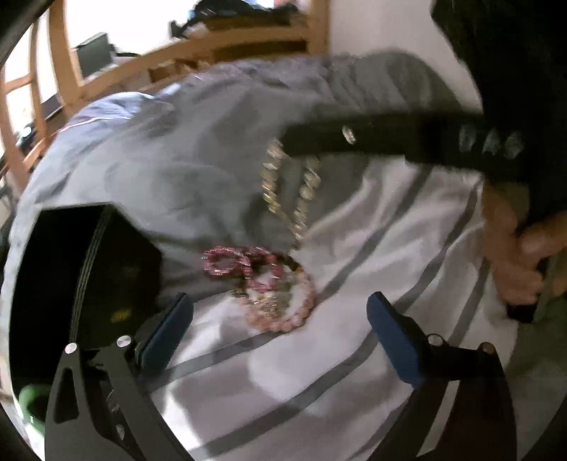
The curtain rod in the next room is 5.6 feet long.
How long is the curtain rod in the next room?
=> The curtain rod is 5.6 feet long.
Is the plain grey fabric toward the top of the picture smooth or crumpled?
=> Crumpled
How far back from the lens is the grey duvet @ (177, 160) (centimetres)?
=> 19.1cm
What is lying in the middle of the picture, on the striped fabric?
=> Beaded bracelets
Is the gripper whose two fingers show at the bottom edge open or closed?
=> The gripper is open.
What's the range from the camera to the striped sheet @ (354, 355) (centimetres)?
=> 10.9cm
